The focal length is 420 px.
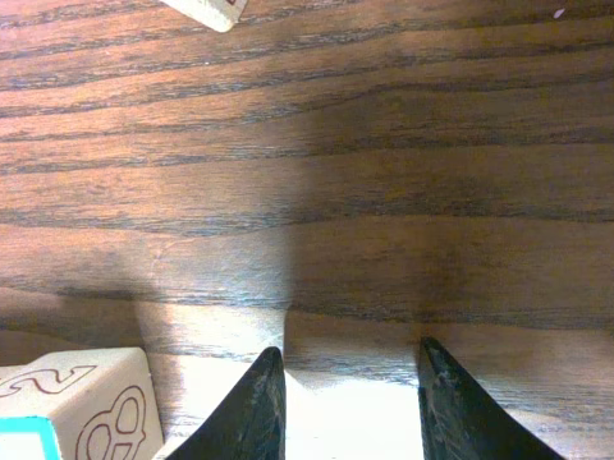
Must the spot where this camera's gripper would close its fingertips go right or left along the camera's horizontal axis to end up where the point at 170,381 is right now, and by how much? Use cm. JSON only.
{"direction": "left", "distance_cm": 4.3}

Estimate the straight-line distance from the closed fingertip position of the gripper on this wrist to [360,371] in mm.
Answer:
7

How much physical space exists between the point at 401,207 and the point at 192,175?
1.95 inches

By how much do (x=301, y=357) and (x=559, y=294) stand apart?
61 mm

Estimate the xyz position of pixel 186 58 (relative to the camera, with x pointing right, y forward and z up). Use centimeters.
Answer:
(-2.7, 9.7, 3.9)

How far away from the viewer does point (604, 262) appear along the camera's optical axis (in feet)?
0.273

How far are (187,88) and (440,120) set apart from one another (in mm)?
58

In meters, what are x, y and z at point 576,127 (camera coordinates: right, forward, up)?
(0.055, 0.081, 0.021)

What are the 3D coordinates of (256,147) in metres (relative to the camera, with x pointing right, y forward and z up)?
(-0.011, 0.096, 0.019)

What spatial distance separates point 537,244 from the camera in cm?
8.6

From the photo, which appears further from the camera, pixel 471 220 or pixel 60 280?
pixel 60 280

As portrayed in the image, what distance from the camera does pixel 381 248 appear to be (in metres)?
0.094

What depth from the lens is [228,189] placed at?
0.326 ft

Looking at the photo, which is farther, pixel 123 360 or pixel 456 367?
pixel 123 360

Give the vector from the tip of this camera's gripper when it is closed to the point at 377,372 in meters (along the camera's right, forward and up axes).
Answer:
(0.010, 0.004, 0.000)

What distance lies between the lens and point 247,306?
0.339 feet

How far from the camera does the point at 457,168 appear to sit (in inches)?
3.43

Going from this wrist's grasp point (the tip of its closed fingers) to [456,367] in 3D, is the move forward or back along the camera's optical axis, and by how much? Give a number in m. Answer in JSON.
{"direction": "back", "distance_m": 0.019}

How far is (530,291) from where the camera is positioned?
8.8 centimetres

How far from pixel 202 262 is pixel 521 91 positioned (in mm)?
82

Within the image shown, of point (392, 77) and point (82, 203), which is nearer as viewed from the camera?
point (392, 77)

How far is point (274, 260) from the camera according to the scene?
0.327 feet

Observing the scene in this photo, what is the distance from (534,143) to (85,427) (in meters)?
0.110

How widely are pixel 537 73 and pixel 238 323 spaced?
8.8 centimetres

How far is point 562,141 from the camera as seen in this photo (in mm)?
82
